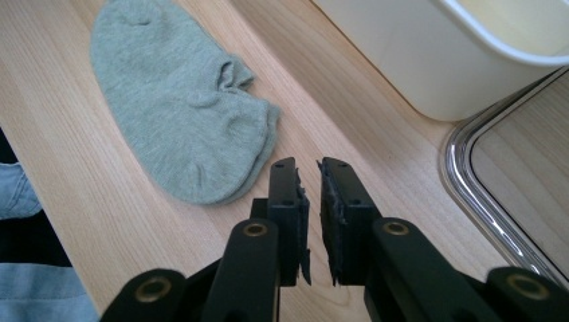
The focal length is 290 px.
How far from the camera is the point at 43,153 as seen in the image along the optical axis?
0.187 m

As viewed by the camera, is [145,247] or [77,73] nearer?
[145,247]

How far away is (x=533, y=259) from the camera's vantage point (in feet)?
0.505

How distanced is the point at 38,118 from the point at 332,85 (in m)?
0.195

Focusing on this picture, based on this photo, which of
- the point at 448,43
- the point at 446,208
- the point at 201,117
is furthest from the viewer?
the point at 201,117

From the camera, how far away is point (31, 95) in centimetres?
19.7

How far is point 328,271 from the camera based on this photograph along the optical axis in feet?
0.526

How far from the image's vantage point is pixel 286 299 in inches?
6.23

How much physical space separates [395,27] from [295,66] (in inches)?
2.66

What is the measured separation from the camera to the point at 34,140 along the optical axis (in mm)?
190

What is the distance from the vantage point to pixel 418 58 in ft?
0.458

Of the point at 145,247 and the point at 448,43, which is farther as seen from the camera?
the point at 145,247

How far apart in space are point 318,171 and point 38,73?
20.3 cm

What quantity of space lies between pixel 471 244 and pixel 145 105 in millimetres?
212

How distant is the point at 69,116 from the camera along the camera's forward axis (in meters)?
0.192

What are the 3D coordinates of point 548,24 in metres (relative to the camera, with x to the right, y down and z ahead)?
(0.163, -0.084, 0.179)

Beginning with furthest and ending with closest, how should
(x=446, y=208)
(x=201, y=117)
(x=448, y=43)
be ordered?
1. (x=201, y=117)
2. (x=446, y=208)
3. (x=448, y=43)

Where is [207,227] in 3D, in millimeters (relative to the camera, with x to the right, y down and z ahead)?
(-45, 39, 170)

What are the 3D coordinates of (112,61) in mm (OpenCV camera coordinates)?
(-117, -68, 198)

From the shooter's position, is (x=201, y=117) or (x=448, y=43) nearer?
(x=448, y=43)

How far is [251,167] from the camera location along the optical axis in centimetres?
17.4

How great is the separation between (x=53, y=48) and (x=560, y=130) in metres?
0.329

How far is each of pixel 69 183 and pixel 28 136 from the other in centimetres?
4.6
